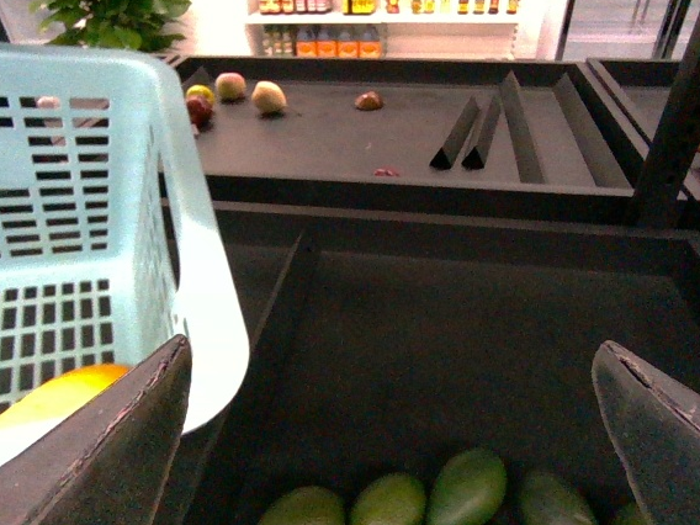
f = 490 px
Measured only along the gripper's pointing direction, how far away from the fingertips is the avocado located at x=467, y=493? Report lengths in m.
Answer: That'd be 0.168 metres.
In which direction and by how much should the end effector translate sideways to align with the avocado located at x=467, y=493? Report lengths in m.
Answer: Maybe 0.086 metres to the right.
